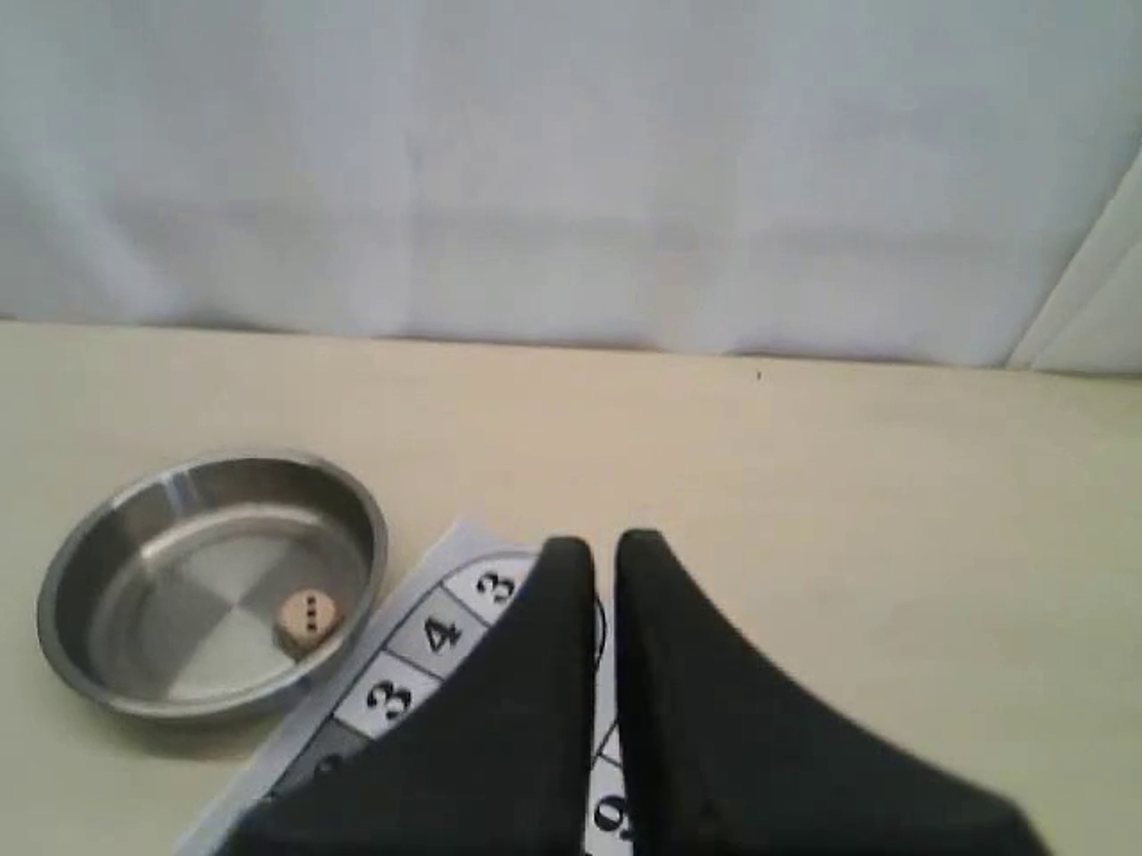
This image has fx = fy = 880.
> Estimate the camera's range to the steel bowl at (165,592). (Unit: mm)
510 mm, roughly.
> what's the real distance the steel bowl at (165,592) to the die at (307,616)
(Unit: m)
It comes to 0.099 m.
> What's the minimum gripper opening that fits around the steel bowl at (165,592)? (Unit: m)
I'd estimate 0.173 m.
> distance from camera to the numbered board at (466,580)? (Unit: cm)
52.8 cm, roughly.
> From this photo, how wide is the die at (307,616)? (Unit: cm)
I'd say 3.6 cm.
